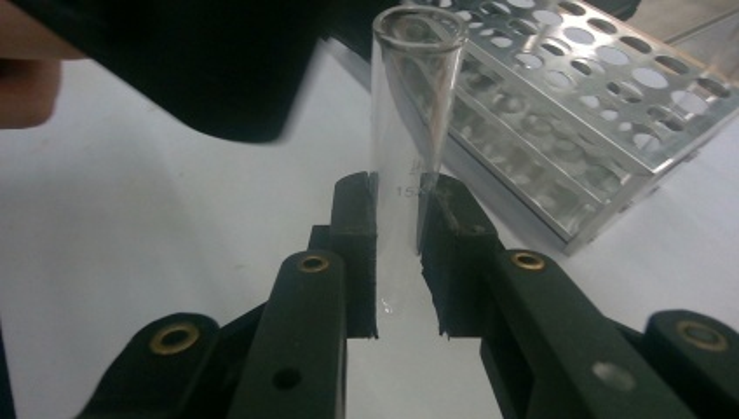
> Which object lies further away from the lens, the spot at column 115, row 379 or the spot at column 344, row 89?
spot at column 344, row 89
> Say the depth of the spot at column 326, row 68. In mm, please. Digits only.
309
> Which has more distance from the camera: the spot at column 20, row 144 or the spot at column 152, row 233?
spot at column 20, row 144
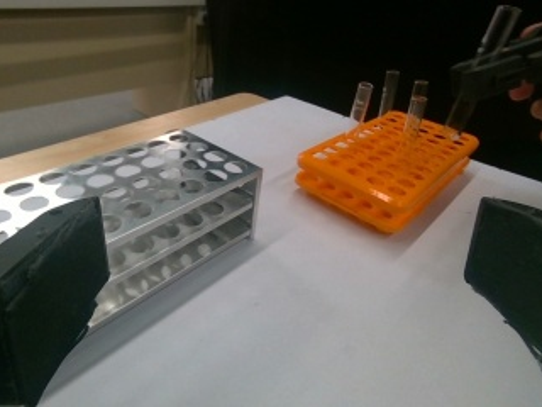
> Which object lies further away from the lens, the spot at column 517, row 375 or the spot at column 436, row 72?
spot at column 436, row 72
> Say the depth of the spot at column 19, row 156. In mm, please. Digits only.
450
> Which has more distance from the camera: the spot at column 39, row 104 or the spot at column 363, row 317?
spot at column 39, row 104
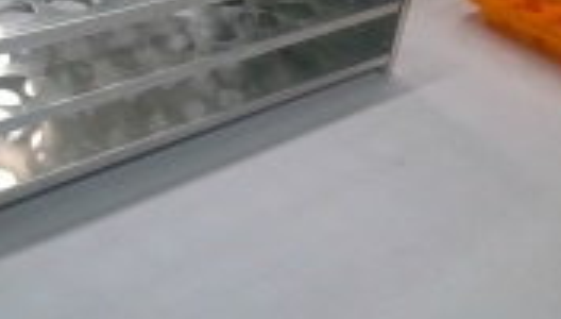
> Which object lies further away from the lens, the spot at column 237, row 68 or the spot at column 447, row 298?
spot at column 237, row 68
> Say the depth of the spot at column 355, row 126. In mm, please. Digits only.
326
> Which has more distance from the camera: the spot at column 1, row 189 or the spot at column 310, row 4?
spot at column 310, row 4
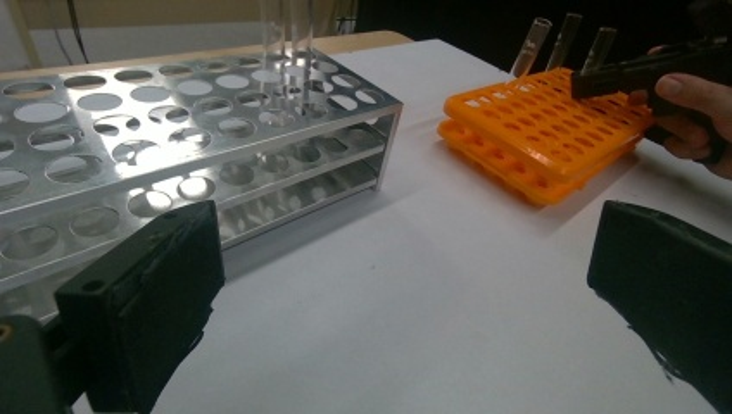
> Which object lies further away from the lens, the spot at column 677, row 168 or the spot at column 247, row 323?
spot at column 677, row 168
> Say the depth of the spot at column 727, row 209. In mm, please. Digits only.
372
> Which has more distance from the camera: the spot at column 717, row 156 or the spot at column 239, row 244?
spot at column 717, row 156
